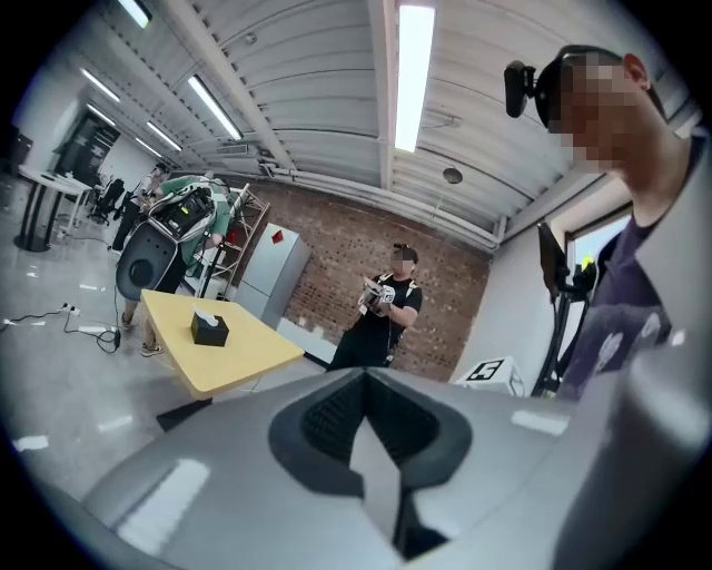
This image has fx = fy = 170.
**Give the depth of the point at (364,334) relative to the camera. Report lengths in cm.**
117.7 centimeters.

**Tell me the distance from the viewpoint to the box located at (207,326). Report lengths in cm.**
44.2 centimeters.

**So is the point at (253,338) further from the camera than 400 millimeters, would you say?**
Yep.

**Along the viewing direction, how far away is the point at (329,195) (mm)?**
2668 millimeters.

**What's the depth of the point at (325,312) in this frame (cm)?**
240.3 centimeters.

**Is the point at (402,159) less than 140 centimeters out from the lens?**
Nope.

